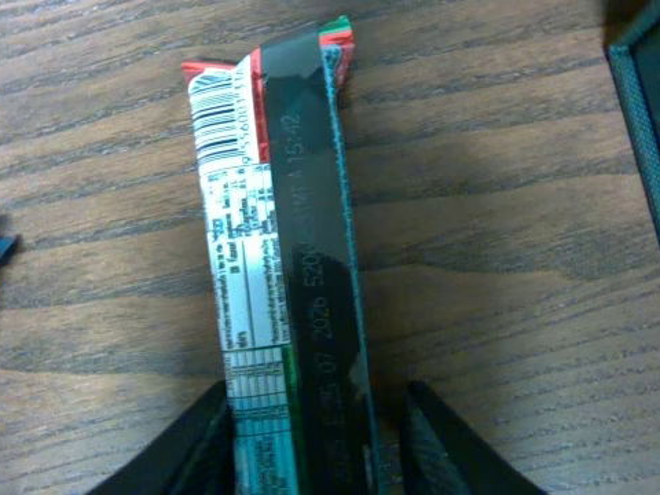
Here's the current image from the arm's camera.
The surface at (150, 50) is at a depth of 0.111 m.
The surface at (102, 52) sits 0.112 m from the camera.
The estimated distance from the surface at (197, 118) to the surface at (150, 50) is 0.038 m.
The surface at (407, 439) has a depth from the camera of 0.088 m.
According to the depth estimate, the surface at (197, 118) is 0.088 m from the camera.
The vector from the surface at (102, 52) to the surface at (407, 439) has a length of 0.117 m.
